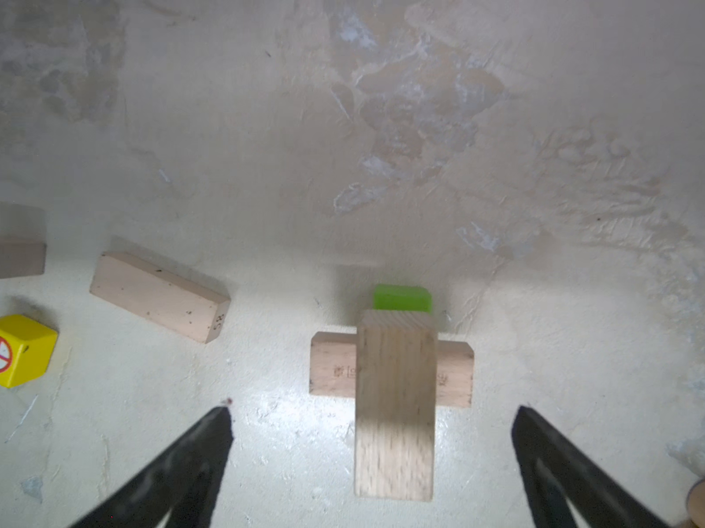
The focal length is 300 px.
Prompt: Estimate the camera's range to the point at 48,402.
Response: about 210 millimetres

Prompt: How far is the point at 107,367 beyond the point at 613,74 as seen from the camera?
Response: about 49 millimetres

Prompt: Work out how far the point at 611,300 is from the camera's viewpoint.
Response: about 162 millimetres

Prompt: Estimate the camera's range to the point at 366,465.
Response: about 108 millimetres

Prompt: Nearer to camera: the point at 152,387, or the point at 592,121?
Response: the point at 592,121

